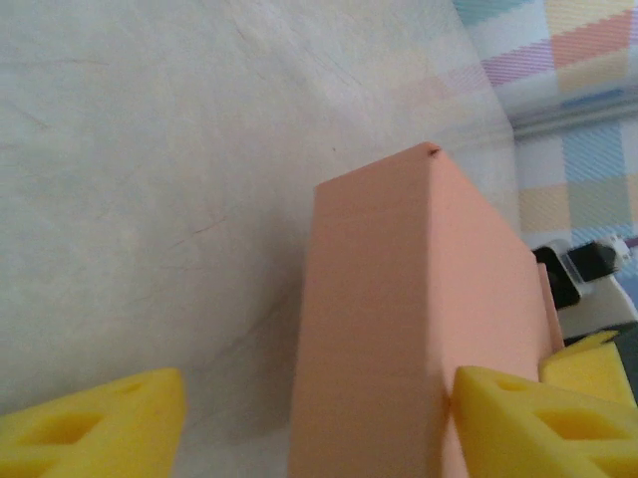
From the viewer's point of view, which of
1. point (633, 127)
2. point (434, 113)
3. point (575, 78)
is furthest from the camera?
point (633, 127)

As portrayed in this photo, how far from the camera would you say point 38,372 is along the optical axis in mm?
81

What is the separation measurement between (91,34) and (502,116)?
2.205ft

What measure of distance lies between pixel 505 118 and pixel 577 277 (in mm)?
500

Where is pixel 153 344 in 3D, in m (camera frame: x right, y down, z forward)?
(-0.042, 0.027, 0.103)

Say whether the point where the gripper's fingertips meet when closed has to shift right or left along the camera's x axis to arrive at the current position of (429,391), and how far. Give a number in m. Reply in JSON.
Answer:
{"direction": "right", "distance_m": 0.025}

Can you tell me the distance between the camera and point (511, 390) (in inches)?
3.04

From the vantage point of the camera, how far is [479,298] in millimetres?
122

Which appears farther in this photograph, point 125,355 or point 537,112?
point 537,112

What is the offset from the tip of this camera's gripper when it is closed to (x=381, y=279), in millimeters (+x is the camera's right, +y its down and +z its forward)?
(17, -25, 8)

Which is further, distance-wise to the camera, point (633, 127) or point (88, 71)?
point (633, 127)

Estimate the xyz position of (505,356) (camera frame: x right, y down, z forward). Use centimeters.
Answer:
(6.8, 4.1, 13.8)

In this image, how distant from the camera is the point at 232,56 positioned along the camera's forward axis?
137 millimetres

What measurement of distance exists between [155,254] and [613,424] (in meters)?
0.105

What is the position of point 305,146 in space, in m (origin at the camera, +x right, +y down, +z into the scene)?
(-0.003, -0.040, 0.169)

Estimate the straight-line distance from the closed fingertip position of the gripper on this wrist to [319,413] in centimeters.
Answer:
1.0

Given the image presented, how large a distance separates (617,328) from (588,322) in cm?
4.9

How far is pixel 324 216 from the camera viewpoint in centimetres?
11.9

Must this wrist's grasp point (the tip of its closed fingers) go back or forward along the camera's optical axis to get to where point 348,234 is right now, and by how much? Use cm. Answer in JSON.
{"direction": "forward", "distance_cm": 1.9}

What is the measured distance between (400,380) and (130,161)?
0.087m

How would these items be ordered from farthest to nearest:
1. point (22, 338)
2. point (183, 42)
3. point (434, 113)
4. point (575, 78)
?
point (575, 78) > point (434, 113) > point (183, 42) > point (22, 338)

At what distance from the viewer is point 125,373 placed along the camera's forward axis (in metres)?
0.096

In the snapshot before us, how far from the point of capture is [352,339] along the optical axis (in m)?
0.100

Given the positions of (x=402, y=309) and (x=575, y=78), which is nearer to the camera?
(x=402, y=309)

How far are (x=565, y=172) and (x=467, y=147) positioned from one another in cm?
44.7

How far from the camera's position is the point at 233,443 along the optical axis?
0.122m

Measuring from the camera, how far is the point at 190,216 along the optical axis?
0.117 meters
